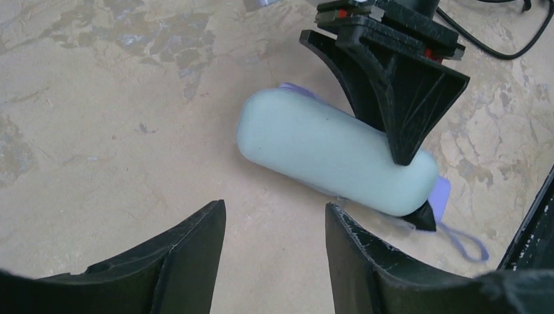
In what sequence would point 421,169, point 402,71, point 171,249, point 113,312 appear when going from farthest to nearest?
1. point 421,169
2. point 402,71
3. point 171,249
4. point 113,312

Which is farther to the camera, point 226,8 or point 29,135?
point 226,8

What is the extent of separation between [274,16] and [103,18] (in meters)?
0.194

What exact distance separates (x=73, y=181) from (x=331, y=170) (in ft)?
0.777

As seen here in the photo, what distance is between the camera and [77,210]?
0.930ft

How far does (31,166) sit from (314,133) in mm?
261

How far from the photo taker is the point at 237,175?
31.3cm

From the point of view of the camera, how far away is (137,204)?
29.2 cm

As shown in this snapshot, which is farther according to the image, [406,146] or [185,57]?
[185,57]

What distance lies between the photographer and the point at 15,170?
0.287 metres

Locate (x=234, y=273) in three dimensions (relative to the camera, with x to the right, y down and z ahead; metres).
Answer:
(-0.039, 0.107, 0.284)

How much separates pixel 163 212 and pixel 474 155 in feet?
1.167

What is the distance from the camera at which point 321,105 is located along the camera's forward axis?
10.31 inches

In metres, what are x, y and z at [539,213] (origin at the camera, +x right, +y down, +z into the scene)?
(0.309, 0.066, 0.345)

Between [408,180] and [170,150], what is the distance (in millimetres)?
227

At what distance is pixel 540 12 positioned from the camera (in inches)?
17.87

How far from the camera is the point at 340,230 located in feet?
0.343

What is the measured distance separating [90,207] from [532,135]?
51.6 cm

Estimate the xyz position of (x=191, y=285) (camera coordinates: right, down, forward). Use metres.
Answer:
(-0.027, 0.041, 0.098)

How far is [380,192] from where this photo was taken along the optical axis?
26.1cm

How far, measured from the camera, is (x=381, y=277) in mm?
62

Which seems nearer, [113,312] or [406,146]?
[113,312]

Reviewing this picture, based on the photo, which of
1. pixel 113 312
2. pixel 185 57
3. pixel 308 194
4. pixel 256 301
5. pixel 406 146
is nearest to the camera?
pixel 113 312
